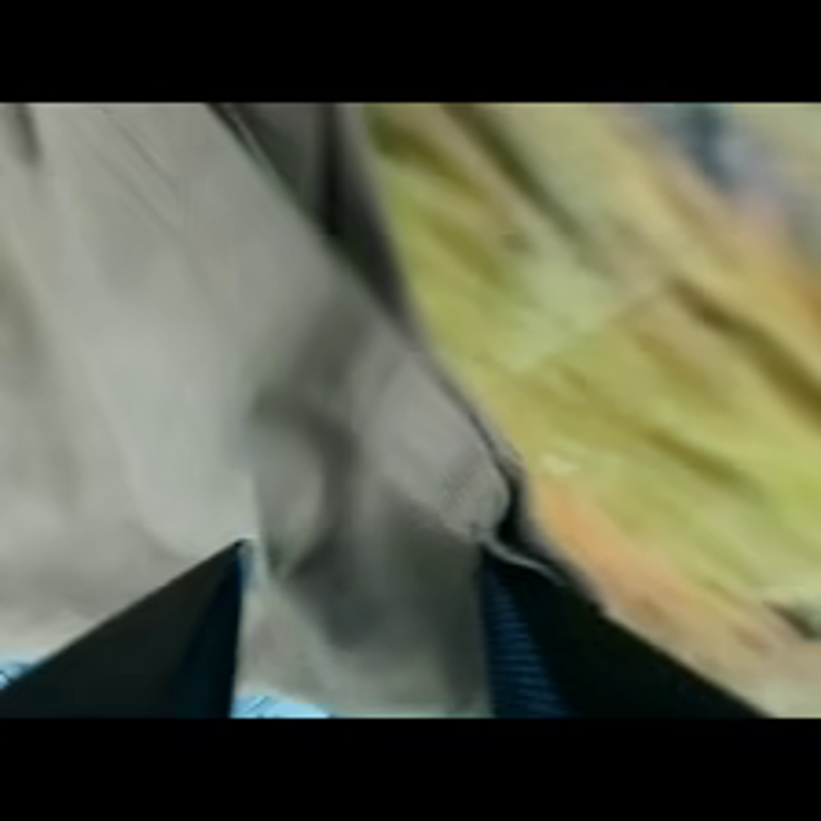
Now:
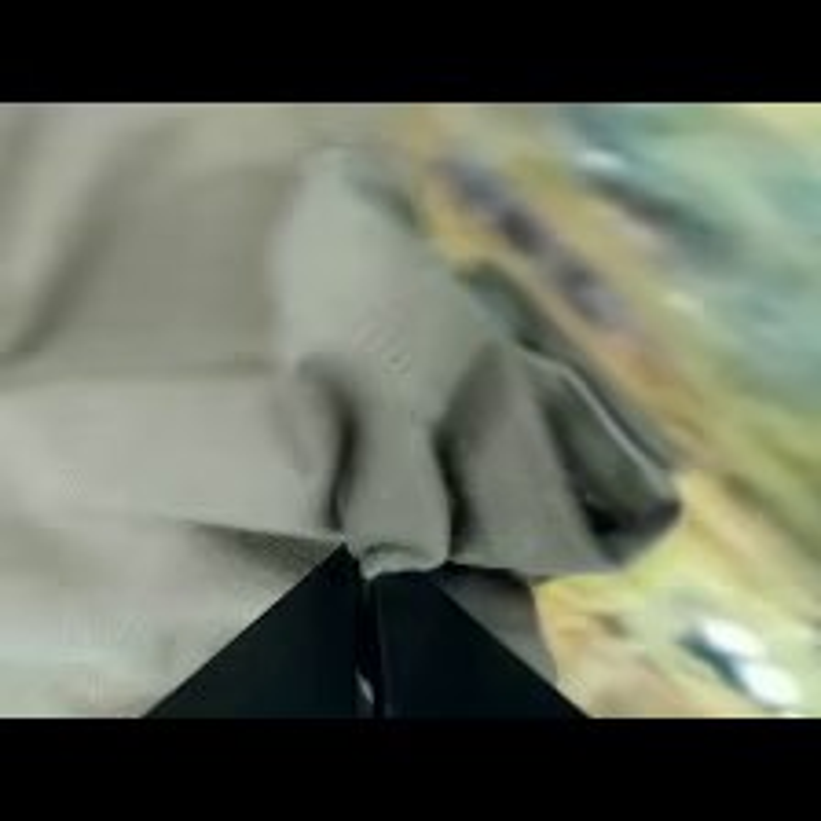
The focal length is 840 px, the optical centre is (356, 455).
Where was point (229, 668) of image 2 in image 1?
on the gripper
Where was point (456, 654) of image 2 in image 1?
on the gripper
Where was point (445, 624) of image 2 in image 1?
on the gripper
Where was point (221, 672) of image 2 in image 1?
on the gripper
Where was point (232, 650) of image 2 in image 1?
on the gripper
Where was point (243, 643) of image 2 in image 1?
on the gripper
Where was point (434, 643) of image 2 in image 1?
on the gripper
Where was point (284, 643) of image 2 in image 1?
on the gripper
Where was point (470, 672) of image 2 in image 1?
on the gripper
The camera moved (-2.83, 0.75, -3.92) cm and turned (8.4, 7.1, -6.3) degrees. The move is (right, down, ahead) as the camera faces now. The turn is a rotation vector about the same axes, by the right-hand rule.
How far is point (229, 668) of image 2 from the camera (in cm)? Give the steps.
In image 1: it moves with the camera, so can't triangulate
Estimated depth ≈ 13.2 cm
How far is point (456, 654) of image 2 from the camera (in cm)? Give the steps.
In image 1: it moves with the camera, so can't triangulate
Estimated depth ≈ 13.9 cm
